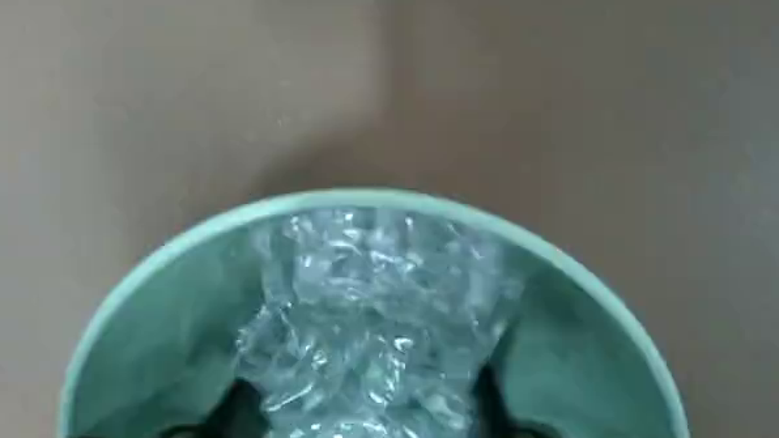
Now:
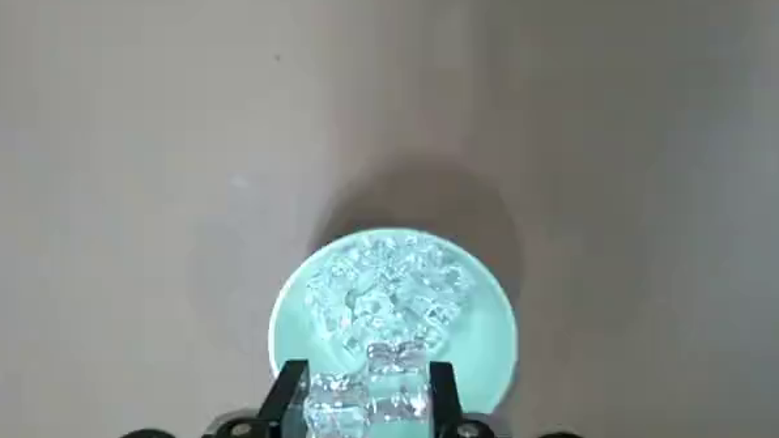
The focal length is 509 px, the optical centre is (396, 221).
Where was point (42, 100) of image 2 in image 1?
out of view
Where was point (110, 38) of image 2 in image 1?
out of view
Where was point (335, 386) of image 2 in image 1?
moved
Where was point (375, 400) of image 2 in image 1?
moved
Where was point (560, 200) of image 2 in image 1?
[753, 108]
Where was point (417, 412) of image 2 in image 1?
moved
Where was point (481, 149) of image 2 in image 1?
out of view
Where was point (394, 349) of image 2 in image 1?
moved
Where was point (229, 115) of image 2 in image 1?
out of view
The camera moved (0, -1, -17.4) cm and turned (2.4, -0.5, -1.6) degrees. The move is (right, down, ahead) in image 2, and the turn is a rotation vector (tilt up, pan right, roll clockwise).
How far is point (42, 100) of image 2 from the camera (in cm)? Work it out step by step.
In image 1: out of view, so can't triangulate
Depth ≈ 30.1 cm
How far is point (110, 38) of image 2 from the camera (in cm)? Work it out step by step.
In image 1: out of view, so can't triangulate
Depth ≈ 29.2 cm
